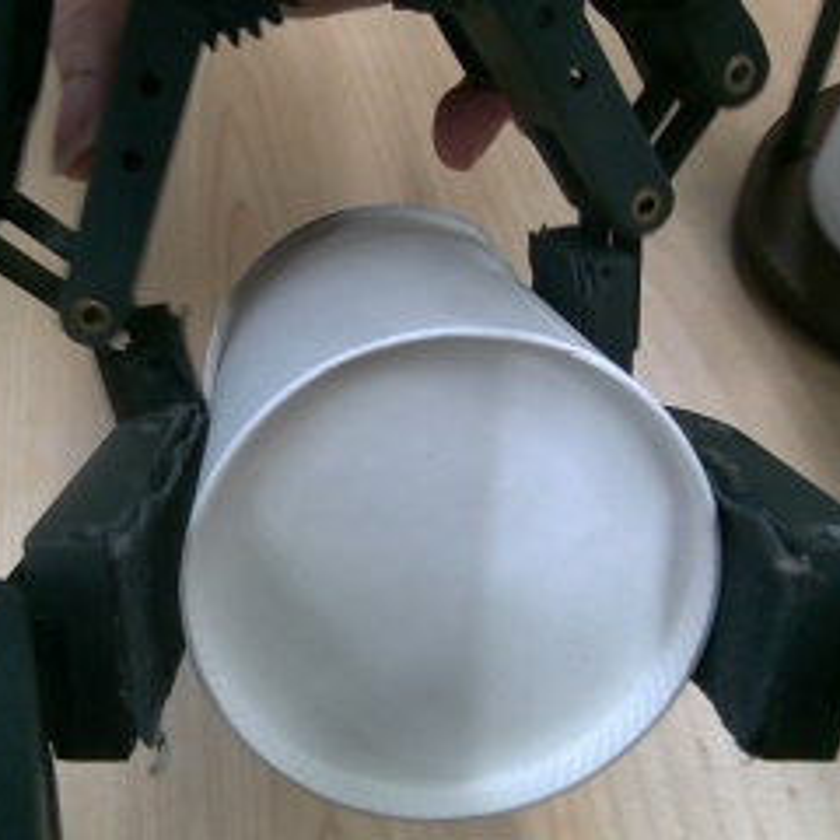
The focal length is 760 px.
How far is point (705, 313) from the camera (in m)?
0.207
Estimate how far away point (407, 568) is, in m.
0.074
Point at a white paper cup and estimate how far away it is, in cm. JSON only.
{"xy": [453, 568], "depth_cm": 7.5}
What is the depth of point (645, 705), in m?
0.077
